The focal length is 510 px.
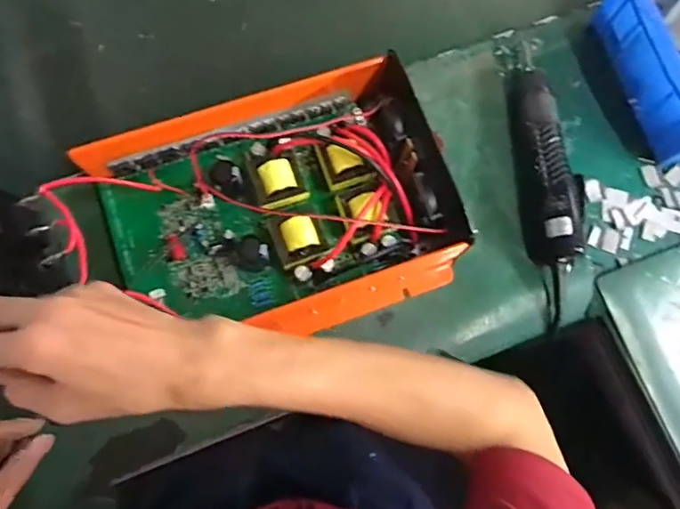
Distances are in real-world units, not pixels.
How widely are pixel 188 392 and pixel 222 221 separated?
21.4cm

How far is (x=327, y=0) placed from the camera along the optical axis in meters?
1.159

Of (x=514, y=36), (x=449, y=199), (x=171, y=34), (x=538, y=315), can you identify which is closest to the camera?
(x=449, y=199)

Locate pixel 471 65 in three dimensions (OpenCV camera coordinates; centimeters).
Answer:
(13.9, -20.0, 53.7)

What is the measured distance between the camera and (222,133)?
1.566 ft

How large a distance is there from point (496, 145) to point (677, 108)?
0.554 ft

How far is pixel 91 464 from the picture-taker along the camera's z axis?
430mm

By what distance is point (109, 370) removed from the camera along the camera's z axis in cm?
28.4

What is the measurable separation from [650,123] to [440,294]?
0.281m

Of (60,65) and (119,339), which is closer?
(119,339)

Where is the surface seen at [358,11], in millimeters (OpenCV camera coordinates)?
(43, -571, 1191)

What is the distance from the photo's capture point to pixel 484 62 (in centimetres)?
54.3

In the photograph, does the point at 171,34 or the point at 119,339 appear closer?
the point at 119,339

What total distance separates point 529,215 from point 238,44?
86.5cm

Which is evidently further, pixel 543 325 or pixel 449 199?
pixel 543 325

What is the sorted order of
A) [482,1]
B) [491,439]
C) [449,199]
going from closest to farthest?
1. [491,439]
2. [449,199]
3. [482,1]

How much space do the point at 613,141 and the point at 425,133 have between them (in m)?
0.238

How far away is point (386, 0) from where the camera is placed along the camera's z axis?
1.191 metres

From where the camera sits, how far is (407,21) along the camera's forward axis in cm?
121.0

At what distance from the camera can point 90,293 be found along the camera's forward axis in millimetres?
298

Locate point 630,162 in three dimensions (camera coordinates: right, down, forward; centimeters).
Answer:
(30.0, -9.5, 52.5)

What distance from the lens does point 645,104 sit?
0.513 m

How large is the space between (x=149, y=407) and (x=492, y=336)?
31.4 centimetres
